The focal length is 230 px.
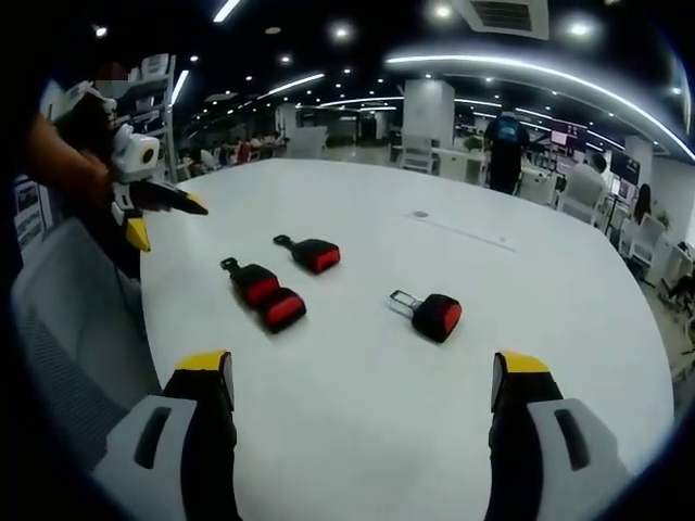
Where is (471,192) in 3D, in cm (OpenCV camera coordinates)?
(46.7, -24.9, 81.6)

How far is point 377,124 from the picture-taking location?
595.2 centimetres

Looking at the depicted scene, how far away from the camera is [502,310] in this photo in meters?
0.265

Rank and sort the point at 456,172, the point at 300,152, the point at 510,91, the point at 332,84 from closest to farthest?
1. the point at 300,152
2. the point at 456,172
3. the point at 510,91
4. the point at 332,84

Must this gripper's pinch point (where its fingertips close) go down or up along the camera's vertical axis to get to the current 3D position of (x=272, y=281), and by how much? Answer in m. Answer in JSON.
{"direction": "up", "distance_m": 0.027}

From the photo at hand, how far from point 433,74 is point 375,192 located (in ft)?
18.751

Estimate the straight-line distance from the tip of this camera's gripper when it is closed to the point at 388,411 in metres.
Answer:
0.089

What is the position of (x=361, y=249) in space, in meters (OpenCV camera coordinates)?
(0.010, -0.010, 0.415)

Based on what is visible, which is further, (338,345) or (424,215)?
(424,215)

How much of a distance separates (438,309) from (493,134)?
274.6cm

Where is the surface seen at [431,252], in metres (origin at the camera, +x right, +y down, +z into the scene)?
(0.139, -0.004, 0.405)

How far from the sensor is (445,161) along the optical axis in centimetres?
291.5

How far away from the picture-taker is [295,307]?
0.253 metres

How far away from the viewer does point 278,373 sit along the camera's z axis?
19.7 centimetres

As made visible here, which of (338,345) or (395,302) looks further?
(395,302)

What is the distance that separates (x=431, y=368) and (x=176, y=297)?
0.377 meters

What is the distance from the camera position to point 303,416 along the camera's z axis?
16.0 centimetres

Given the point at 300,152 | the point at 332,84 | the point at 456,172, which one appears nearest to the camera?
the point at 300,152

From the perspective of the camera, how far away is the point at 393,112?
5.590 meters

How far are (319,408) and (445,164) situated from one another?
3.373 m

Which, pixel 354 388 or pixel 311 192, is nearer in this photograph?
pixel 354 388

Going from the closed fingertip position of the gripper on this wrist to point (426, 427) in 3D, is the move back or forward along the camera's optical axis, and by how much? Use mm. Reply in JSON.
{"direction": "forward", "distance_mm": 22}

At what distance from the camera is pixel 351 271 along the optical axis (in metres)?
0.354

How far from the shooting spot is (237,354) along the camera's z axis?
212 millimetres

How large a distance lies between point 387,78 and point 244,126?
4263 millimetres

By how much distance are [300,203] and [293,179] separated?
38.2 centimetres

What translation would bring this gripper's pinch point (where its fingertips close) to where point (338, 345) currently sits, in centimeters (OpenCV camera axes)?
(-2.3, 3.6, 10.6)
